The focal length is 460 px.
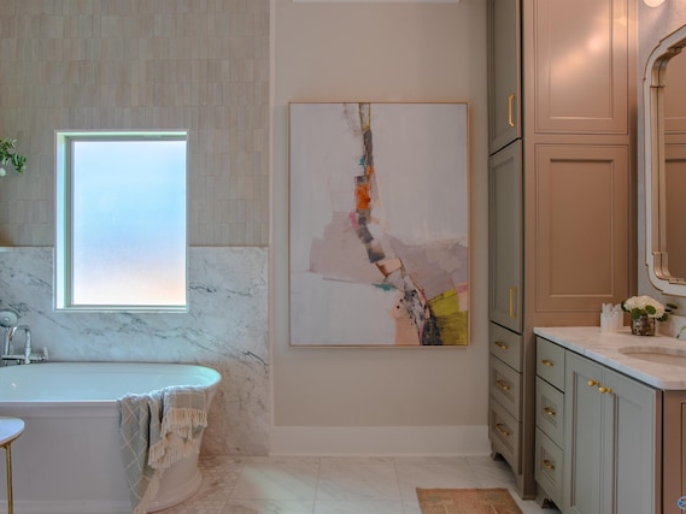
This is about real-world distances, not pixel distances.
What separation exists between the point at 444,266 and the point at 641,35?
149 cm

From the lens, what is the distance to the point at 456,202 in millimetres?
2735

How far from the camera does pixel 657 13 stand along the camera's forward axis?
211cm

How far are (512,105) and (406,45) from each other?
2.80 ft

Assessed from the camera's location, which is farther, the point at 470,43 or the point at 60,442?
the point at 470,43

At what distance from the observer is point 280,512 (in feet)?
7.19

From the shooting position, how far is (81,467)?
213 cm

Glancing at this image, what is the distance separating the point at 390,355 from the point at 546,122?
155 cm

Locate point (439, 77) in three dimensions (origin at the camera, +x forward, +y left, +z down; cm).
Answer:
(278, -59, -110)

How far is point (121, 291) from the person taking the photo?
2.93m

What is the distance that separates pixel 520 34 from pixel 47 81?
2.76m

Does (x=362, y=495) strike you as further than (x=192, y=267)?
No

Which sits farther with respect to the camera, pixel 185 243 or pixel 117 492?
pixel 185 243

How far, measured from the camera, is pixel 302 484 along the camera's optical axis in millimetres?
2446

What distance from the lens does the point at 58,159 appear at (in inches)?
112

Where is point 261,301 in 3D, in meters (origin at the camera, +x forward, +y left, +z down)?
(2.79, 0.50, 0.27)

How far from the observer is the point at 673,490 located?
1.37 meters

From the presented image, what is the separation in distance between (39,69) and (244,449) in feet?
8.73

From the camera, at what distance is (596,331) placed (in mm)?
2143

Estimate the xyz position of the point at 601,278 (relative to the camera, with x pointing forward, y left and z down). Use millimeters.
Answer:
(2238, -1262, 106)

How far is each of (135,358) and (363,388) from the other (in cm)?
142
